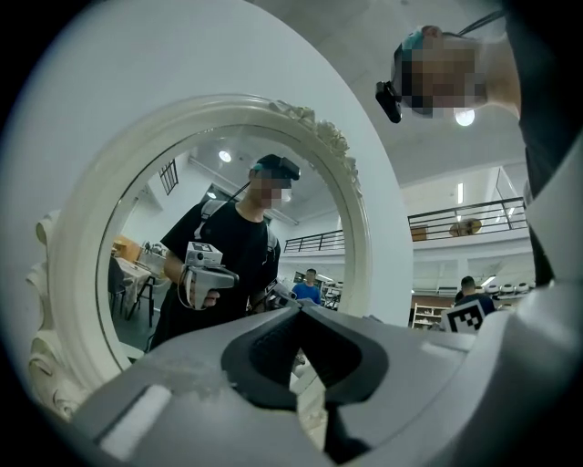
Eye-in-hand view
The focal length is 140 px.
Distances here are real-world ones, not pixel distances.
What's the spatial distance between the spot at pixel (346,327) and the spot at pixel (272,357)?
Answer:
About 5.1 cm
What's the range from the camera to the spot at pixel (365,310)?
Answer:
About 30.6 cm
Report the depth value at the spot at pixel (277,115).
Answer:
About 20.9 cm
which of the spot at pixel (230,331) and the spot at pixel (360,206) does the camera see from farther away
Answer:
The spot at pixel (360,206)
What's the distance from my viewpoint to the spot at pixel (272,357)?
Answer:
About 7.2 cm
